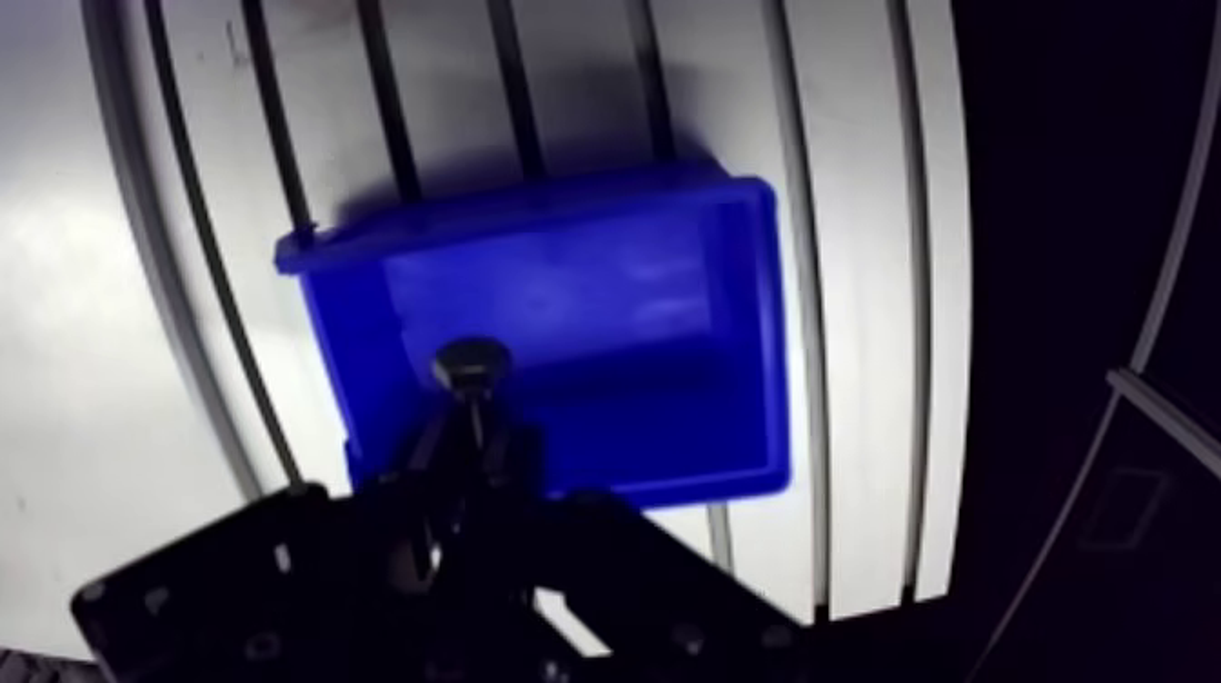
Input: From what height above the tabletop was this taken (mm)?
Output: 264 mm
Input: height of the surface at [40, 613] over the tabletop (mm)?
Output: 15 mm
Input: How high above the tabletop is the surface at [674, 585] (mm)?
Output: 183 mm
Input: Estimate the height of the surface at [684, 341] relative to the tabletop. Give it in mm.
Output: 0 mm
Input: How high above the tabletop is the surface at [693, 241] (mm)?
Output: 0 mm
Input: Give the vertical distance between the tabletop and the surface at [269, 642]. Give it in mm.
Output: 209 mm
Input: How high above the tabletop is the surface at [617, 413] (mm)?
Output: 24 mm
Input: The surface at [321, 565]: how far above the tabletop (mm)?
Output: 188 mm
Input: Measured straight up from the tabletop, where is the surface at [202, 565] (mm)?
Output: 188 mm
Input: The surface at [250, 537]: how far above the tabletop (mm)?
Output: 178 mm
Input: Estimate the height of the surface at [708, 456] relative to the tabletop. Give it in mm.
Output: 60 mm
